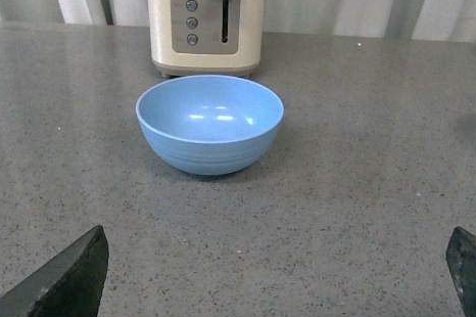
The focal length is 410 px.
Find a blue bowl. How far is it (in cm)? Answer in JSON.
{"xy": [209, 124], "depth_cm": 44.8}
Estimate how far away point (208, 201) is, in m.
0.359
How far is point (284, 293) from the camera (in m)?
0.275
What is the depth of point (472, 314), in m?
0.091
